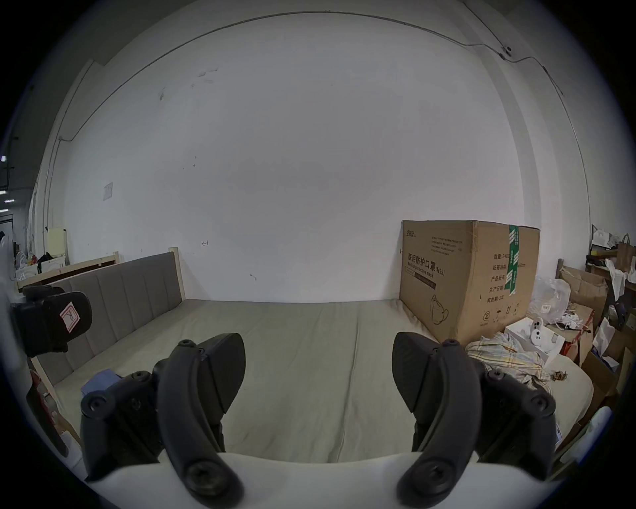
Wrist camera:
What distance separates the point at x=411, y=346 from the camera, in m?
0.086 m
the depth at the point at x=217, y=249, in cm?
111.3 cm
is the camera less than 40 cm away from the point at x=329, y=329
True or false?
false
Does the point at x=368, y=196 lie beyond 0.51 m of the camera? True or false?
true
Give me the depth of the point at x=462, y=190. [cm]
101.0 cm
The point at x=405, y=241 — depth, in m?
1.051 m
